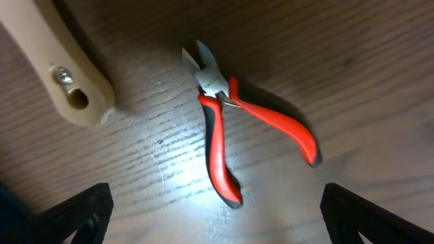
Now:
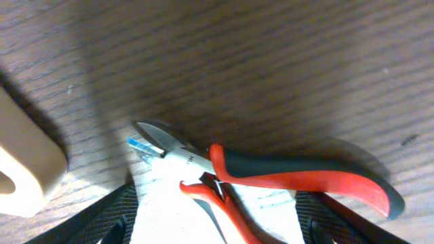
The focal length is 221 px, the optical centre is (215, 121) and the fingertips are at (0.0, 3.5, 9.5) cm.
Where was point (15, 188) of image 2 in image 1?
[88, 102]
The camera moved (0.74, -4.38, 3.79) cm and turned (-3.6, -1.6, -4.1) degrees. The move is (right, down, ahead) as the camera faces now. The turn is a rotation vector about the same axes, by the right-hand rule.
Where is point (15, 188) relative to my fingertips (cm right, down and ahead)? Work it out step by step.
Match in image 1: (88, 102)
Lens distortion: small
Corrected for the turn = (88, 102) rotated by (3.6, 1.6, 4.1) degrees = (97, 80)
Shift in y = 80 - 188 = -108 px
Pixels from centre = 80 - 121 = -41 px
Depth = (focal length × move down - pixels from centre × move ahead) / shift = (221 × (-4.38) - (-41) × 3.79) / (-108) = (-967.98 - (-155.39)) / (-108) = -812.59 / (-108) = 7.5 cm
Right of the camera = (x - centre x) × depth / focal length = (15 - 215) × 7.5 / 221 = -6.8 cm
Down from the camera = (y - centre y) × depth / focal length = (188 - 121) × 7.5 / 221 = 2.3 cm
Offset = (right, down, depth) - fingertips = (-6.8, 2.3, 7.5) - (0.0, 3.5, 9.5) = (-6.8, -1.2, -2.0) cm
Between the fingers? no
